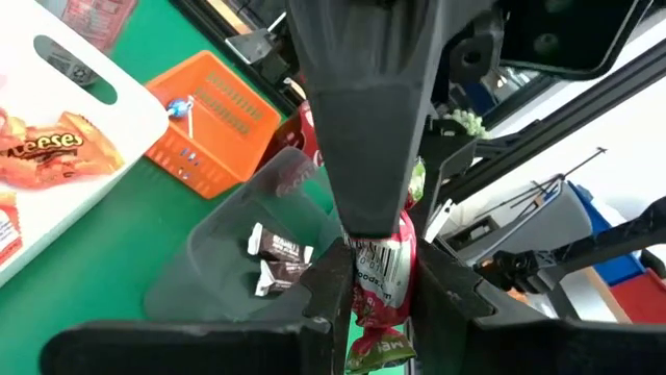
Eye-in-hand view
Need to know the nearer one: the point at [169, 288] or the lollipop at [183, 109]. Answer: The point at [169, 288].
Camera-to-point at [631, 303] range? Don't use digits. Answer: Fifty-nine inches.
Let me know the depth of the point at [169, 73]. Don't use digits. Answer: Twelve inches.
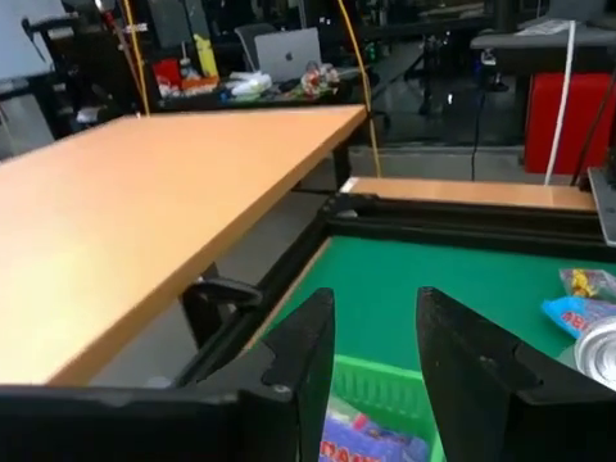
Need to know the nearer one: the point at [26, 55] or the purple-wrapped candy at [357, 430]. Answer: The purple-wrapped candy at [357, 430].
Camera-to-green tray at [390, 384] range? Don't use digits. Answer: Nine inches.
Let me know the depth of the point at [111, 63]. Don't use digits. Answer: Seventy-six inches.
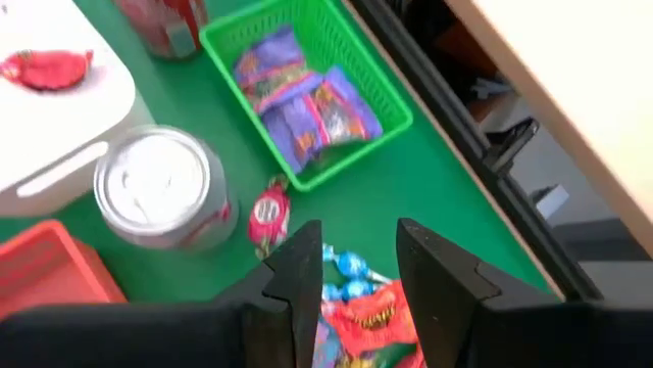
Need to know the nearer one: the green tray at [305, 92] or the point at [45, 228]. Answer: The point at [45, 228].
Camera-to-point at [446, 134] range? Don't use digits. Answer: Thirteen inches.
Let me know the depth of the point at [567, 98]. Don't use digits. Answer: Fourteen inches.
